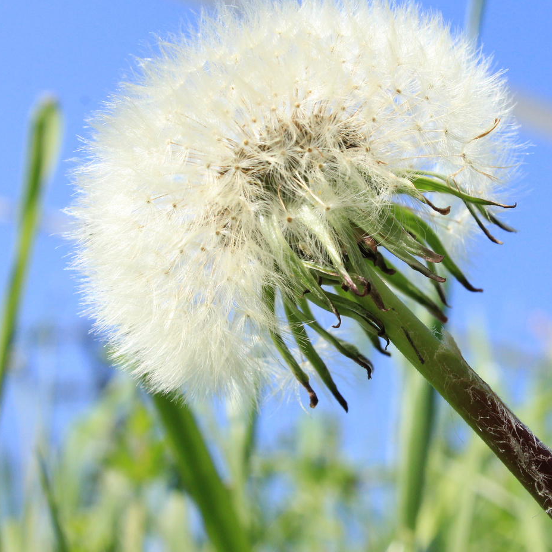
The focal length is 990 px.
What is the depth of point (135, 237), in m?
0.10
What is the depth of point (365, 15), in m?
0.10
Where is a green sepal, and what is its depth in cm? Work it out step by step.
Location: (446, 189)
Edges: (408, 177), (514, 207)
Apparent span = √((514 − 408)² + (207 − 177)²) = 110 px
True span ≈ 1.1 cm
Depth = focal length × true span ÷ apparent span = 990 × 1.1 ÷ 110 = 9.9 cm
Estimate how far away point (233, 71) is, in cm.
9.7
